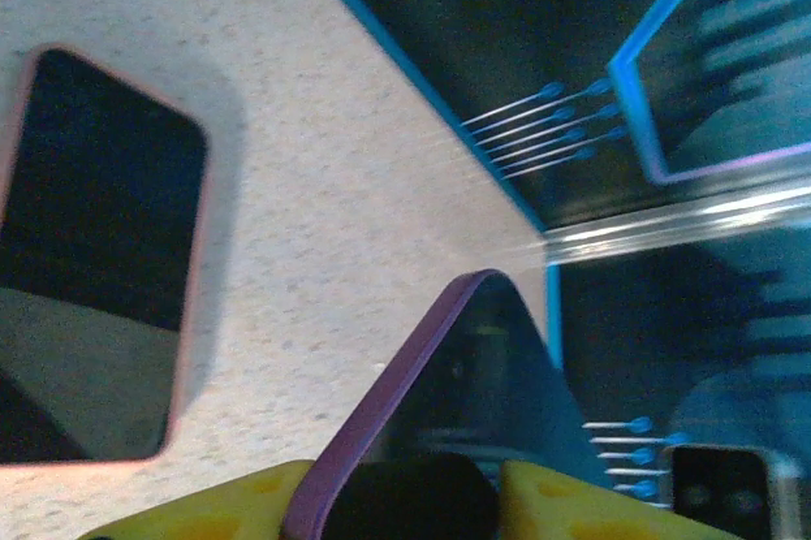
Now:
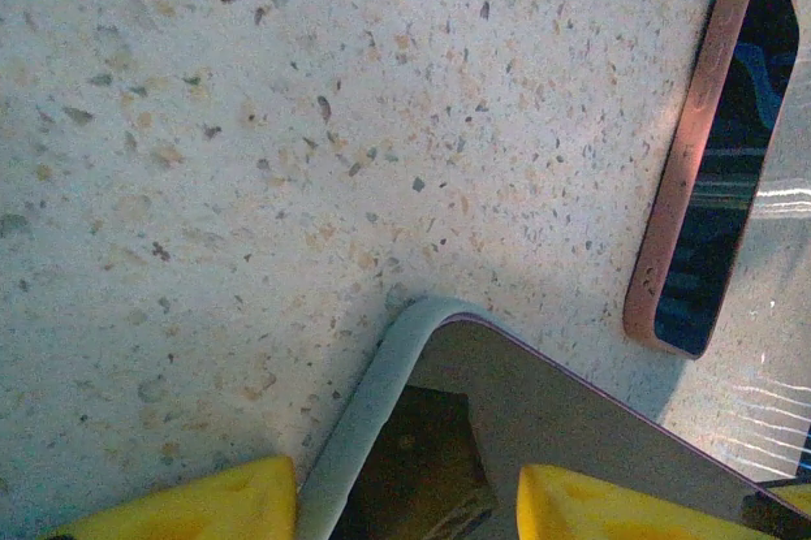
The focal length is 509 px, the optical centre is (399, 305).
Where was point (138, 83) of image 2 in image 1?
out of view
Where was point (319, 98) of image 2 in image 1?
out of view
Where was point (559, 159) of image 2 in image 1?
out of view
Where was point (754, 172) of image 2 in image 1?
[175, 255]
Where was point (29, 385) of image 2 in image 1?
out of view
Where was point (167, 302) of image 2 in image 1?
out of view
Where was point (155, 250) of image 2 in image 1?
out of view
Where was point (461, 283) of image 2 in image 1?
out of view
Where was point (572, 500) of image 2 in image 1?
on the gripper
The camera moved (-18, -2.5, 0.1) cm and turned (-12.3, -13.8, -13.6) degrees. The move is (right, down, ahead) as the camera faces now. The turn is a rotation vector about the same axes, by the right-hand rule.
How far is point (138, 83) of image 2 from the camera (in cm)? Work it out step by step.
Same point in image 1: out of view, so can't triangulate
Depth by eye ≈ 6.7 cm
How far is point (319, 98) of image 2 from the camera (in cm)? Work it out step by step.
Same point in image 1: out of view, so can't triangulate
Depth by eye ≈ 8.5 cm
